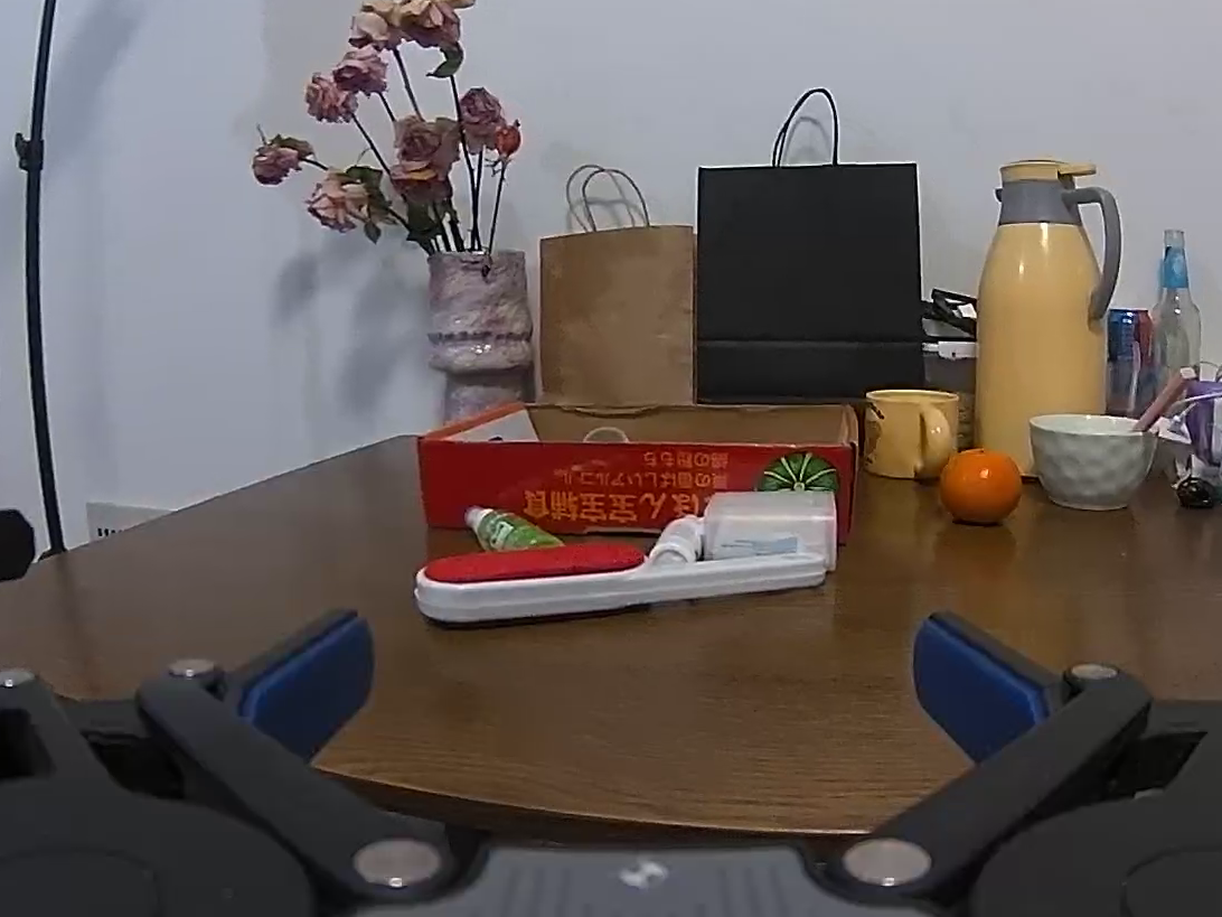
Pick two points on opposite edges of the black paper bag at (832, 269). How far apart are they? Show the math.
Physical span ≈ 25.3 cm
Edge pixels: (696, 273), (920, 267)
Span in pixels = sqrt((920 - 696)^2 + (273 - 267)^2) = 224 px
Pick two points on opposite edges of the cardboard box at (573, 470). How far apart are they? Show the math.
Physical span ≈ 32.6 cm
Edge pixels: (420, 470), (854, 471)
Span in pixels = sqrt((854 - 420)^2 + (471 - 470)^2) = 434 px
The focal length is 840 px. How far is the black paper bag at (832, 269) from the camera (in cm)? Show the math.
Distance = focal length * physical span / span in pixels = 840 * 25.3 / 224 = 94.9 cm
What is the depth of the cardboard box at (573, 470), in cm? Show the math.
Distance = focal length * physical span / span in pixels = 840 * 32.6 / 434 = 63.1 cm
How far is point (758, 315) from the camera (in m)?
0.927
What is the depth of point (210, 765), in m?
0.065
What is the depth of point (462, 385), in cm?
102.1
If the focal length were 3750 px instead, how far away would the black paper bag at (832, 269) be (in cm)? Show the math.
Distance = focal length * physical span / span in pixels = 3750 * 25.3 / 224 = 423.5 cm
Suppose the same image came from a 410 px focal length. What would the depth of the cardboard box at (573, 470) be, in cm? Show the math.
Distance = focal length * physical span / span in pixels = 410 * 32.6 / 434 = 30.8 cm
